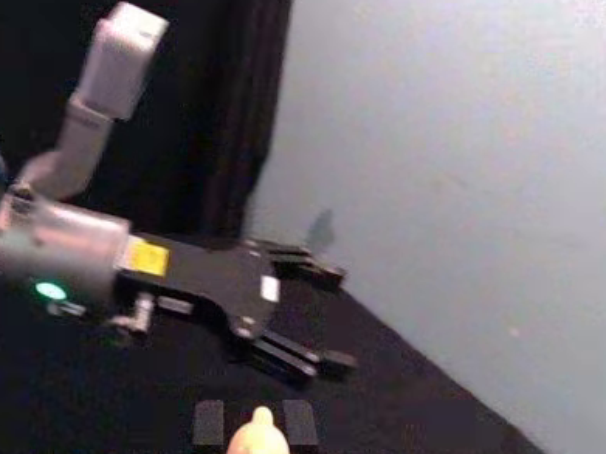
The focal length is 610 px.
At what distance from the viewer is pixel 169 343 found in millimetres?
558

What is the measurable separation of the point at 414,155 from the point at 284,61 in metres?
0.364

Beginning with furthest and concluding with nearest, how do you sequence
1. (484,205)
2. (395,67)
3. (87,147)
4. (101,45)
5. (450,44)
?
1. (395,67)
2. (450,44)
3. (484,205)
4. (87,147)
5. (101,45)

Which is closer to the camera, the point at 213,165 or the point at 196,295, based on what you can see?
the point at 196,295

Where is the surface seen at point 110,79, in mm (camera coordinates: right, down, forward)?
(-88, -68, 271)

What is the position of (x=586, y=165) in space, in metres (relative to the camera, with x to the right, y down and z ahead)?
(0.229, -0.050, 0.527)

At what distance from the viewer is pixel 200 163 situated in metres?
1.015

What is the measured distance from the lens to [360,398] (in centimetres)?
54.4

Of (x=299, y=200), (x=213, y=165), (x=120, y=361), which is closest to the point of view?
(x=120, y=361)

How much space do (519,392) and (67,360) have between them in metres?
0.398

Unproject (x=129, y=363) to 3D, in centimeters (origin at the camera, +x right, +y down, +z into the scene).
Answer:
(-15.0, 11.9, 51.5)

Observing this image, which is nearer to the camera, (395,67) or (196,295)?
(196,295)

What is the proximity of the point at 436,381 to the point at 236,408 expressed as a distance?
218mm

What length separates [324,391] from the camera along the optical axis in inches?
21.43

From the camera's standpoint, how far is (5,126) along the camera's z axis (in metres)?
0.860

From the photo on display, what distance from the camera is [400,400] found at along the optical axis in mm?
556

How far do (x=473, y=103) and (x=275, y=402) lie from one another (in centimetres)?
35.5

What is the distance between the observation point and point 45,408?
1.424 feet

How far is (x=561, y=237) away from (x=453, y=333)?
15.3 cm

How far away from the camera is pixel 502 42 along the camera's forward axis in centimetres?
60.7

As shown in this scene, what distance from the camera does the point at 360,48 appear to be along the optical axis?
80.5 cm

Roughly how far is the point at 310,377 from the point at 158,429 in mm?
167

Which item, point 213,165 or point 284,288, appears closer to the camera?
point 284,288
